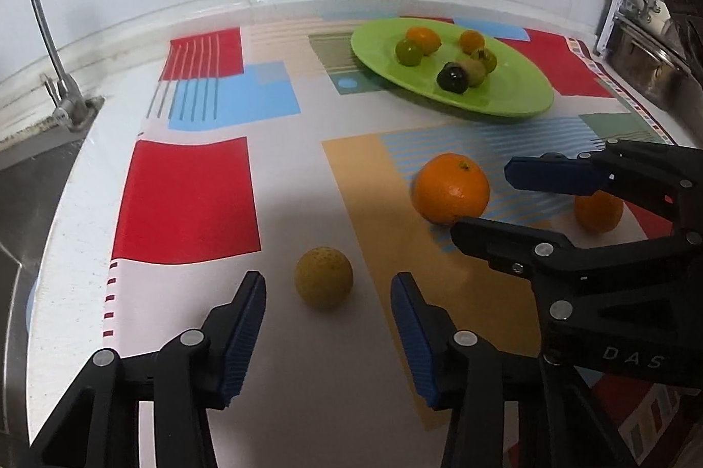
If the yellowish fruit at (324, 277) tows the orange at (452, 187) behind it, which way is the pair heading in the image, right or left? Answer: left
If the gripper drifted off the orange at (452, 187) and ended up over the yellowish fruit at (324, 277), which way did it drift, left or right? Answer: left
In a top-to-bottom list of what's in the photo, would the yellowish fruit at (324, 277) be placed after the orange at (452, 187)? Answer: yes
Does the green plate at (514, 91) appear somewhere other than right of the photo's centre? Answer: no
